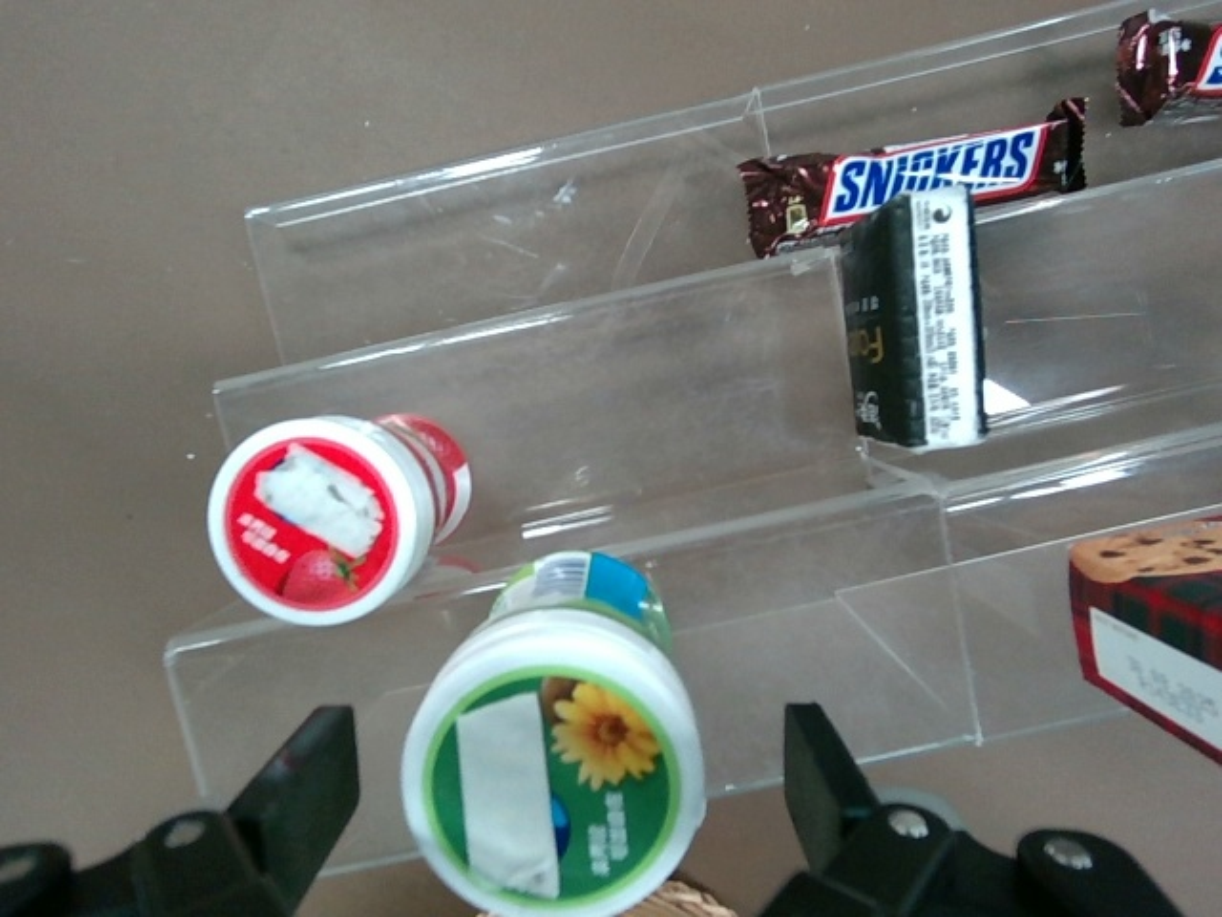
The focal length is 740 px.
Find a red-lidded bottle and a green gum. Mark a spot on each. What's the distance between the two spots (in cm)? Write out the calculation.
Red-lidded bottle: at (327, 516), depth ≈ 18.8 cm
Green gum: at (554, 765), depth ≈ 12.8 cm
Difference in the image plane ≈ 7.4 cm
Depth difference = 18.8 - 12.8 = 6.0 cm
Distance = sqrt(difference in the image plane^2 + depth difference^2) = sqrt(7.4^2 + 6.0^2) = 9.5 cm
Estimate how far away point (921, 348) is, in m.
0.213
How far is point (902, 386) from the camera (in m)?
0.219
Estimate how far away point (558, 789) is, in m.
0.128
